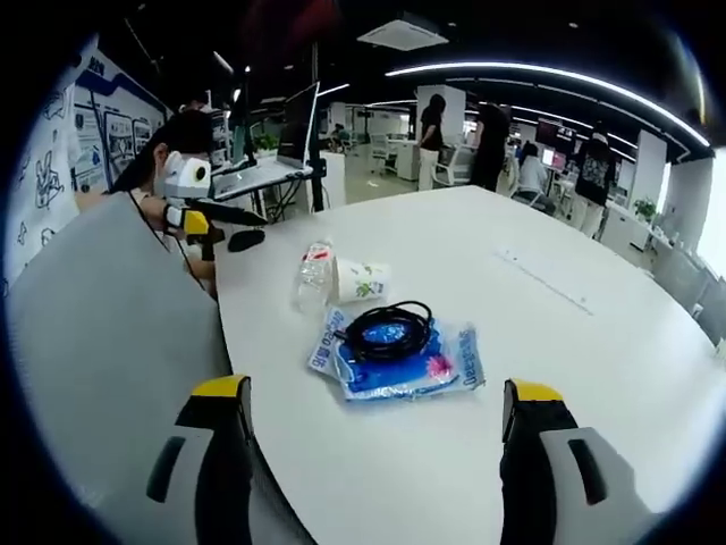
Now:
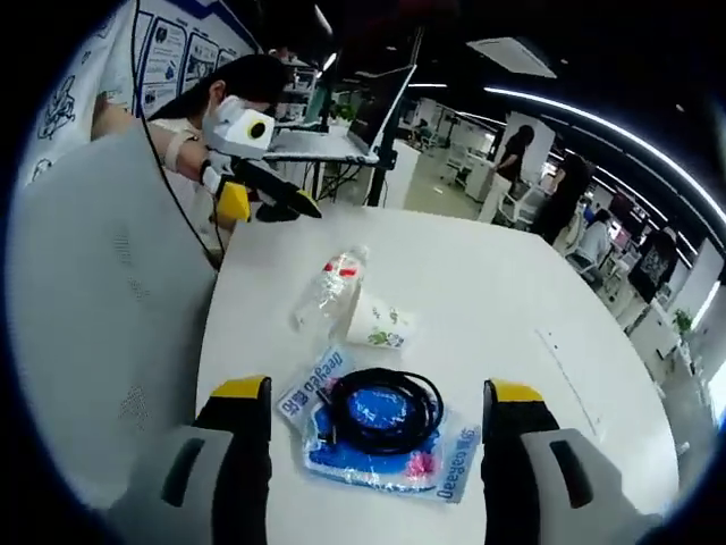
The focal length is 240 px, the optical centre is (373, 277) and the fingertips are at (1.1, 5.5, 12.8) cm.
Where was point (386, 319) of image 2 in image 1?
[363, 272]
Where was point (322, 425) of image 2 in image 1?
[348, 355]
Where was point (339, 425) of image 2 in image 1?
[361, 348]
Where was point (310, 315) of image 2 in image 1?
[304, 294]
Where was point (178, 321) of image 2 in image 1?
[201, 334]
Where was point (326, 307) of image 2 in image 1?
[314, 280]
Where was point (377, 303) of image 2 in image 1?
[352, 265]
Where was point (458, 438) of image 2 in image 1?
[459, 339]
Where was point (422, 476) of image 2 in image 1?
[444, 372]
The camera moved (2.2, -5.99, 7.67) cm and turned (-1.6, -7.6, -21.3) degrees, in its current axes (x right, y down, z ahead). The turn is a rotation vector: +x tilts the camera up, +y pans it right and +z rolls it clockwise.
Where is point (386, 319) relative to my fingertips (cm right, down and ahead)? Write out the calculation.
In image 1: (363, 272)
Lens distortion: small
Corrected for the turn = (363, 272) rotated by (1.6, 7.6, 21.3) degrees = (398, 268)
Disparity in y = 268 - 319 = -51 px
Pixels from centre = 268 - 277 = -9 px
Depth = (focal length × move down - pixels from centre × move ahead) / disparity = (240 × (-5.99) - (-9) × 7.67) / (-51) = (-1437.6 - (-69.03)) / (-51) = -1368.57 / (-51) = 26.8 cm
Right of the camera = (x - centre x) × depth / focal length = (386 - 373) × 26.8 / 240 = 1.5 cm
Down from the camera = (y - centre y) × depth / focal length = (319 - 277) × 26.8 / 240 = 4.7 cm
From the fingertips = (right, down, depth) - fingertips = (1.5, 4.7, 26.8) - (1.1, 5.5, 12.8) = (0.4, -0.8, 14.0) cm
Between the fingers? no
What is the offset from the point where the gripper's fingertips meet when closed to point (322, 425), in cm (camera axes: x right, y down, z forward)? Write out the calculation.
In image 1: (348, 355)
Lens distortion: too large to triangulate
Estimated depth ≈ 17.6 cm
Right of the camera ≈ -4.4 cm
Down from the camera ≈ 12.7 cm
From the fingertips = (right, down, depth) - fingertips = (-4.4, 12.7, 17.6) - (1.1, 5.5, 12.8) = (-5.5, 7.2, 4.8) cm
Between the fingers? no
